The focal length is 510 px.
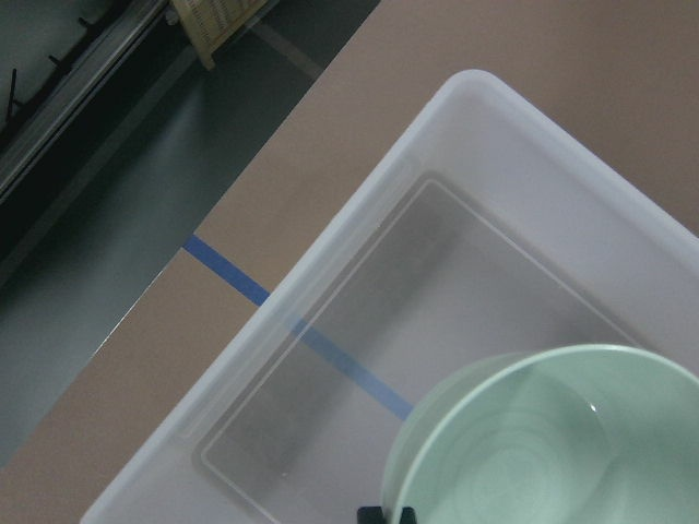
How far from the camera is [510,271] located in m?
0.291

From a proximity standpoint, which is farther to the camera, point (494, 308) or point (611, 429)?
point (494, 308)

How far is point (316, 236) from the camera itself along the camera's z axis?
0.291 metres

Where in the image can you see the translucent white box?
(327, 255)

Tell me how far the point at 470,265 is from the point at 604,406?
105 millimetres

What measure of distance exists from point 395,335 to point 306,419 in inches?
2.68

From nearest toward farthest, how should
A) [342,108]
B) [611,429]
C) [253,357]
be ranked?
[611,429] < [253,357] < [342,108]

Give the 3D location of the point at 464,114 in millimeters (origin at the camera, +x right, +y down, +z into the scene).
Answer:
(50, -66, 222)

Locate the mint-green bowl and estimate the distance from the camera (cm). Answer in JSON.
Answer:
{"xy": [547, 448], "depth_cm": 22.1}

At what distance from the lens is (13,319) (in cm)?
105.8

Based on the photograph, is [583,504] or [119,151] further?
[119,151]

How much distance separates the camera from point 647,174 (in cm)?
29.8

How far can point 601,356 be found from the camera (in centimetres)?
19.3

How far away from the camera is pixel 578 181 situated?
21.0cm

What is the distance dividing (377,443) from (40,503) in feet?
0.610

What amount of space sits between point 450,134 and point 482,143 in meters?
0.018

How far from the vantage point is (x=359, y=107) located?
29.8 cm

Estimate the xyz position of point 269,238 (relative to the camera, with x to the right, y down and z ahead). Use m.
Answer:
(-0.046, -0.015, 0.290)

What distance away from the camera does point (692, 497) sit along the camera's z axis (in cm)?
19.0
